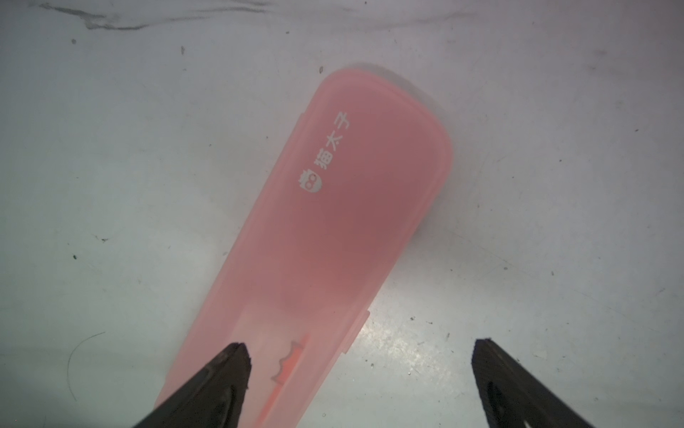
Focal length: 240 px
distance the point at (513, 413) to the point at (557, 362) (inches): 4
distance the point at (239, 80) to the point at (516, 338) (inches): 8
distance the point at (329, 199) to the point at (587, 14) (inches): 6
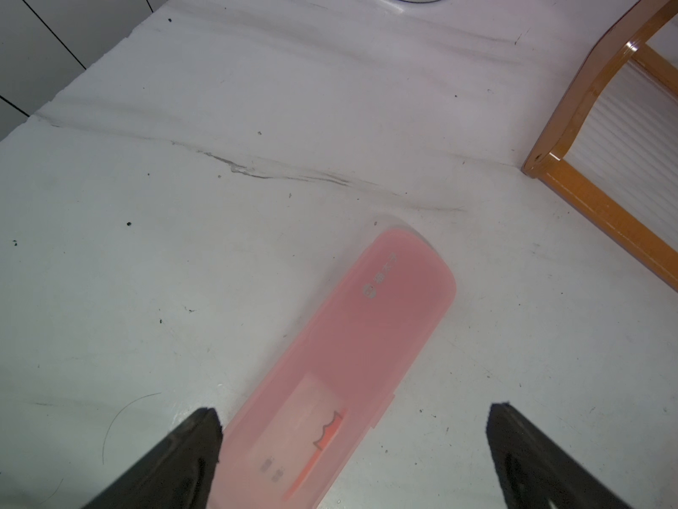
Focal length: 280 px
distance the point at (635, 208) to the point at (412, 238) (inches): 9
distance the point at (285, 125) to the point at (11, 147) (inches): 8
distance the point at (362, 32) to the point at (419, 19) (inches): 2
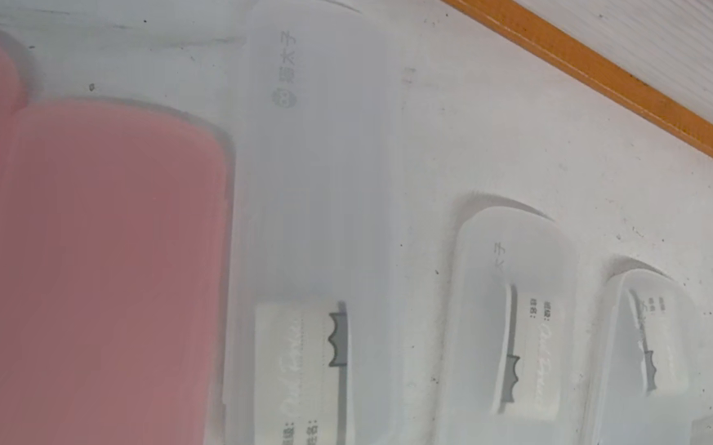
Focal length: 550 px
distance the point at (251, 103) to the point at (266, 295) (inches): 3
distance the point at (241, 69) to the point at (329, 37) (inches): 2
distance the point at (202, 226) to the point at (46, 58) (inches): 3
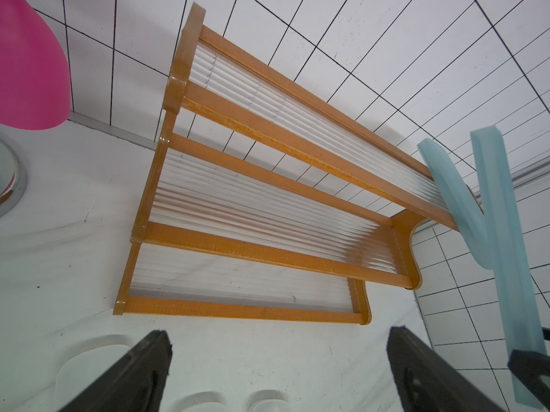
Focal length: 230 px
distance the point at (4, 259) to the point at (491, 15) (inches): 28
distance the point at (142, 238) to the point at (152, 104) (inches): 12
distance the point at (392, 114) to the point at (228, 250) (inches): 16
